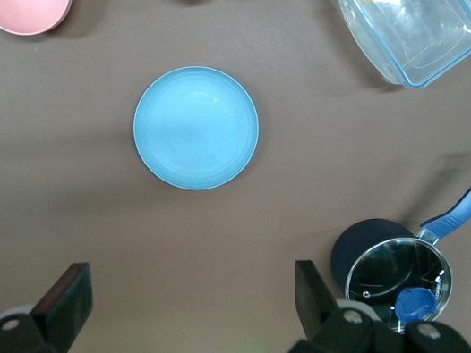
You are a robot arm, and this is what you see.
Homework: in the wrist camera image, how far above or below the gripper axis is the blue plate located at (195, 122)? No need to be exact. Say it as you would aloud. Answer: four centimetres up
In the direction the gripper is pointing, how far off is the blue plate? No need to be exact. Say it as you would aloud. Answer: forty-one centimetres
